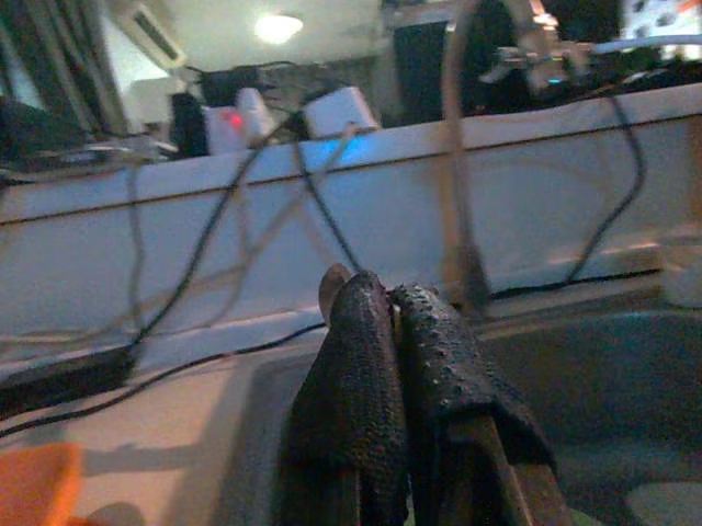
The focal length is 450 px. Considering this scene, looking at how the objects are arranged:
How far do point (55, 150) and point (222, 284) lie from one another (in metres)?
0.215

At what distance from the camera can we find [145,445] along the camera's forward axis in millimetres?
358

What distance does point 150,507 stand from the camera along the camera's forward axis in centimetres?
28.0

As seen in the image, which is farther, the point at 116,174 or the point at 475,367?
the point at 116,174

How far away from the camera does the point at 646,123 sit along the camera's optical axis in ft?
1.750

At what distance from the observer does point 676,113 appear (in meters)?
0.531

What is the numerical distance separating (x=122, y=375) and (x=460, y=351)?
0.508 metres

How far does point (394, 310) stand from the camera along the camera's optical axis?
0.089 m

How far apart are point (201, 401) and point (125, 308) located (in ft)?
0.537

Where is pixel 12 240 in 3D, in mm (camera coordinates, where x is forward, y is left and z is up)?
(480, 374, 26)

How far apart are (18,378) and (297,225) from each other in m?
0.344

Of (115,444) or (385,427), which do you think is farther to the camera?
(115,444)

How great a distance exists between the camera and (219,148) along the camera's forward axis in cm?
53.3

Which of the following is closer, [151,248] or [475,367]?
[475,367]

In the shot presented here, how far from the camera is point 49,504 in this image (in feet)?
0.724

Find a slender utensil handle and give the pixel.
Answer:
(332, 286)

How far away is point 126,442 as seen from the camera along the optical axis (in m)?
0.368

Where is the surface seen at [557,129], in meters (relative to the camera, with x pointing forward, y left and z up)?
(0.514, -0.243, 0.159)
